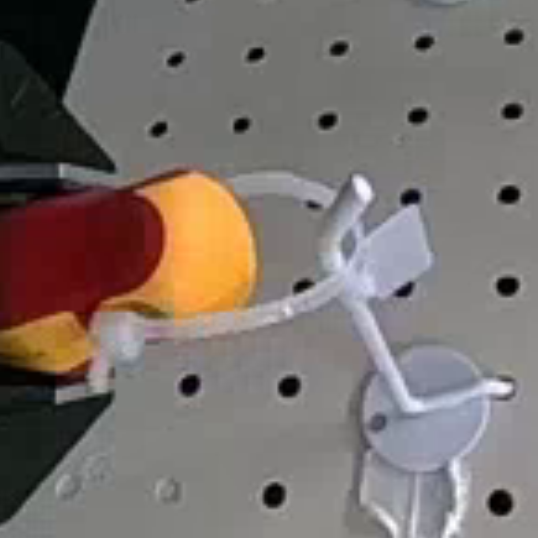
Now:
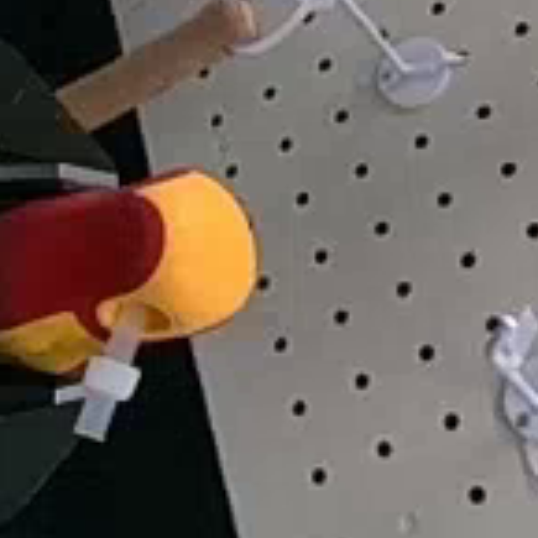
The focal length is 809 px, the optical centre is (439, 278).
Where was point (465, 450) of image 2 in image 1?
[287, 431]
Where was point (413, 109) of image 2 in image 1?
[434, 4]
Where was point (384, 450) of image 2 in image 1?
[188, 387]
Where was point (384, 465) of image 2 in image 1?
[179, 405]
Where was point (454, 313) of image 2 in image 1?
hidden
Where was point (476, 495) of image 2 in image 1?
[273, 496]
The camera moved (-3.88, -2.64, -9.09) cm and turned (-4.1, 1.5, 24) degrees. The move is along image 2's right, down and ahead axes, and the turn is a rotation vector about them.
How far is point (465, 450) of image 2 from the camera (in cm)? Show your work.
In image 1: (287, 431)
Lens distortion: small
Without the rotation = (287, 431) rotated by (4.1, -1.5, -24) degrees = (331, 426)
Shift in x = 331 - 465 = -134 px
Pixels from centre = 331 - 439 = -108 px
Depth = (focal length * move right - pixels from centre * move ahead) / shift = (809 * (-3.88) - (-108) * (-9.09)) / (-134) = (-3138.92 - 981.72) / (-134) = -4120.64 / (-134) = 30.8 cm
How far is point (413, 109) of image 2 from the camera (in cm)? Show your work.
In image 1: (434, 4)
Lens distortion: small
Without the rotation = (434, 4) rotated by (4.1, -1.5, -24) degrees = (287, -30)
Shift in y = -30 - 109 = -139 px
Pixels from centre = -30 - 278 = -308 px
Depth = (focal length * move down - pixels from centre * move ahead) / shift = (809 * (-2.64) - (-308) * (-9.09)) / (-139) = (-2135.76 - 2799.72) / (-139) = -4935.48 / (-139) = 35.5 cm
